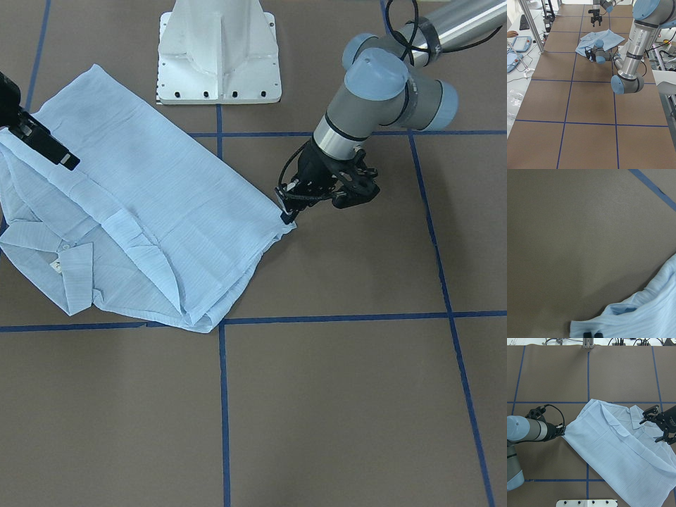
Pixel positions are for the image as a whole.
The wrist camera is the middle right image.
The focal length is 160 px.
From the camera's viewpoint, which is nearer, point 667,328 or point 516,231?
point 516,231

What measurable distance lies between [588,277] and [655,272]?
9.5 centimetres

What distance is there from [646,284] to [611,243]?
2.77 inches

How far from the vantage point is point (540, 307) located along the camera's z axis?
0.15 metres

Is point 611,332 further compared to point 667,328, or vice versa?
point 667,328

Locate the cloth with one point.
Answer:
(659,309)

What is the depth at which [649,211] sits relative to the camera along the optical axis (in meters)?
0.21

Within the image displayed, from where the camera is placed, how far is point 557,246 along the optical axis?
15.6 centimetres

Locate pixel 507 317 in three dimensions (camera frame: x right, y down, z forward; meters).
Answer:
(-0.073, 0.055, 0.137)

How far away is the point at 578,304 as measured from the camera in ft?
0.54

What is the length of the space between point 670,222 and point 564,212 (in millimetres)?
148

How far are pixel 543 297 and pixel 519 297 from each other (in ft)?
0.07

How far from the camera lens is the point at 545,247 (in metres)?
0.15

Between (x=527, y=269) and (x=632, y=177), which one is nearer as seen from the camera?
(x=527, y=269)

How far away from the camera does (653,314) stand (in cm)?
19.7

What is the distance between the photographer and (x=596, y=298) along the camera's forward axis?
0.17 m

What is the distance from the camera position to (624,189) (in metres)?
0.19

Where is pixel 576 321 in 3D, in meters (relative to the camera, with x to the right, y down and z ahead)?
(-0.014, 0.067, 0.161)
